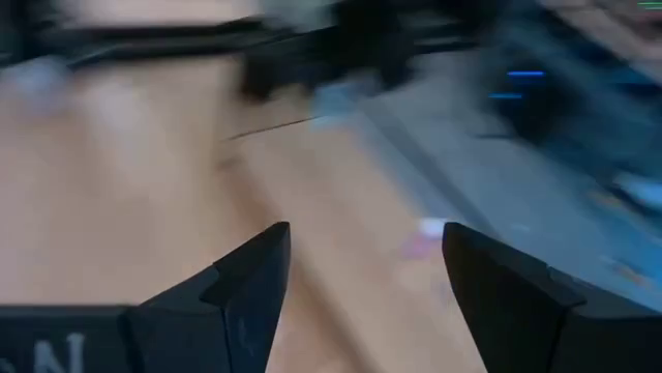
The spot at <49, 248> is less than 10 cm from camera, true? no
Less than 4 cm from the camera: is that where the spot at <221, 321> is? no
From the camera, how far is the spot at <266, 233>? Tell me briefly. 9.7 cm.
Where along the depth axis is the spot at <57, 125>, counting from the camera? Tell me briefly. That's 42.5 cm.
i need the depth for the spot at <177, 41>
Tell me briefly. About 58.1 cm.
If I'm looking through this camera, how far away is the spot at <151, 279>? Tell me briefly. I'd say 35.7 cm.
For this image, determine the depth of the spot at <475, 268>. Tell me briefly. The depth is 8.6 cm.
